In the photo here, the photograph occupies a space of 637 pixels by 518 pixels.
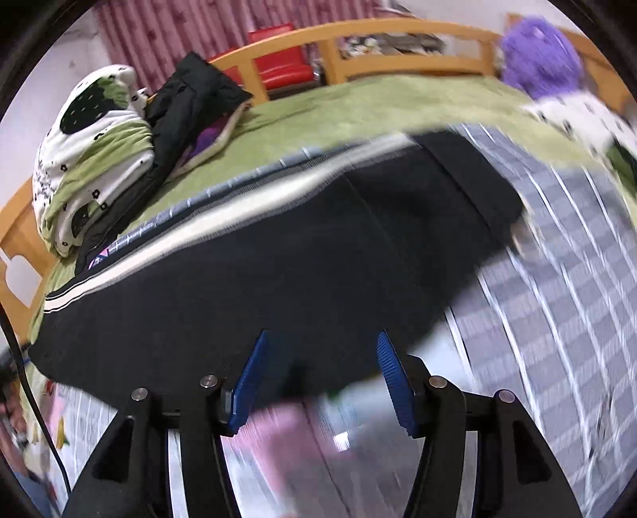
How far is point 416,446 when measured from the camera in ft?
0.380

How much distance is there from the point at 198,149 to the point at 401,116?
46.4 cm

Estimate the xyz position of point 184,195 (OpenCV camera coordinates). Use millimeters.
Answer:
(-278, -153, 421)

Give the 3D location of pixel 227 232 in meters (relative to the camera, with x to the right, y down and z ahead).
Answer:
(-0.108, -0.043, 0.259)

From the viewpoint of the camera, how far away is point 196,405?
61mm

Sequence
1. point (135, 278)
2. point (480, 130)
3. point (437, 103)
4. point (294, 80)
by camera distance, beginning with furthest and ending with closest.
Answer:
1. point (294, 80)
2. point (437, 103)
3. point (480, 130)
4. point (135, 278)

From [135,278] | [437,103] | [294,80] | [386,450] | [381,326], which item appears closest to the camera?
[386,450]

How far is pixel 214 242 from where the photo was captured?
0.836ft

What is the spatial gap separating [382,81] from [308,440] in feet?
2.918

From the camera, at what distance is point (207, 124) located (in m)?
0.483

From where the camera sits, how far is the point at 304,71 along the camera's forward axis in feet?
3.864

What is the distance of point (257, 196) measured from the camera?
289 mm

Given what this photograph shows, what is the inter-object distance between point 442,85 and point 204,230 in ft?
2.708

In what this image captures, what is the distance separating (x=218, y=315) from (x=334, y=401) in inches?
4.63

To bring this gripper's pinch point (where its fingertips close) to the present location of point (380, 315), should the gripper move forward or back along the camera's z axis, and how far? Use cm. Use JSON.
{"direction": "forward", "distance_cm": 3.5}

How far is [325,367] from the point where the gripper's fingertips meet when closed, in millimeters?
36

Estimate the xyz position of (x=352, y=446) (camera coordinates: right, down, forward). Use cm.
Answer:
(1.9, 11.1, 12.7)

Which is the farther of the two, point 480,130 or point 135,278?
point 480,130

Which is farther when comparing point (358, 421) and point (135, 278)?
point (135, 278)

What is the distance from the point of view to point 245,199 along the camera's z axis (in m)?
0.294

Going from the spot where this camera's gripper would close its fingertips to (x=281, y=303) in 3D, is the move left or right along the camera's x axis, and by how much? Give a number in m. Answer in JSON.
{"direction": "left", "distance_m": 0.033}

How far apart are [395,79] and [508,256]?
768 millimetres

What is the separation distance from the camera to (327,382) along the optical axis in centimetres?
14.8

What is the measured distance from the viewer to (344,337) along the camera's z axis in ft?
0.531

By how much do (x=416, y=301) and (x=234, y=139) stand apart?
2.026 ft

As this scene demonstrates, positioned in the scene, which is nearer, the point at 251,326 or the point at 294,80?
the point at 251,326

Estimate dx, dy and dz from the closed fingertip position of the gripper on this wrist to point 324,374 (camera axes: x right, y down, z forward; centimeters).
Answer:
(0.0, 3.1, 2.2)
